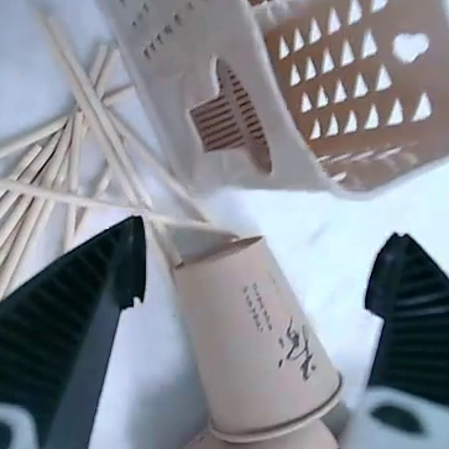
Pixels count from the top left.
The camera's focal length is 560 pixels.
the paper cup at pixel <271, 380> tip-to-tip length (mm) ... 88
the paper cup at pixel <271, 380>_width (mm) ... 58
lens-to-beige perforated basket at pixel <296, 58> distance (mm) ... 286
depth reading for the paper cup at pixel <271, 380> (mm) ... 255
